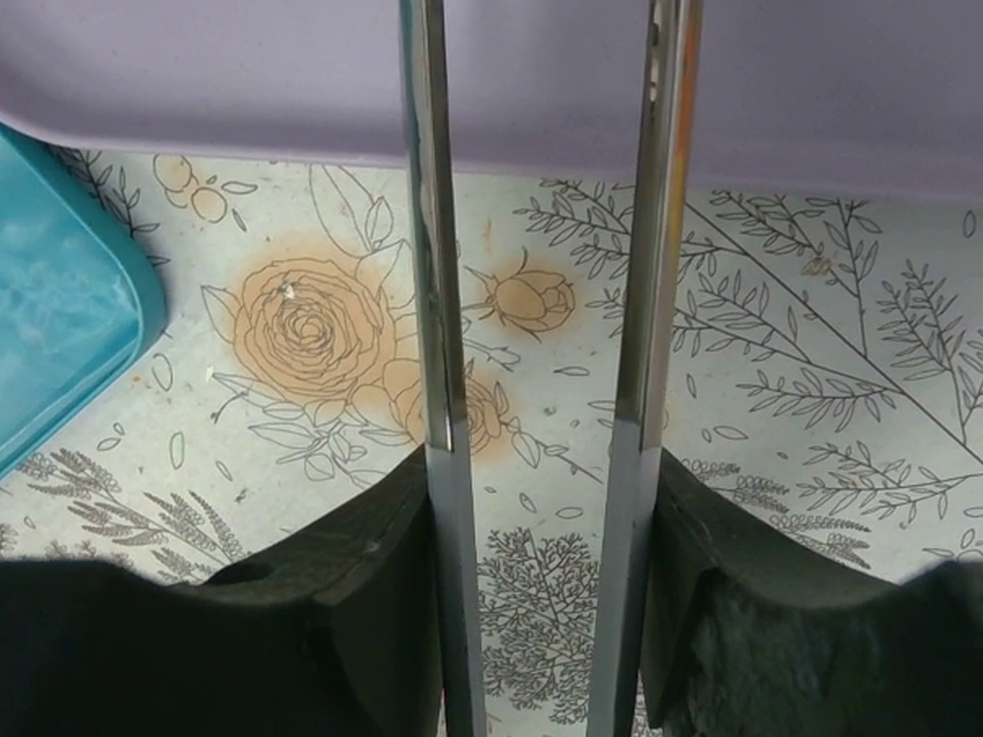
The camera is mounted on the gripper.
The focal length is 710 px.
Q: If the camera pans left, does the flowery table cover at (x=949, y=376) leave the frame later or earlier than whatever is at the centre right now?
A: earlier
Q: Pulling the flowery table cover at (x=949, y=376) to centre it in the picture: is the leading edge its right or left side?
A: left
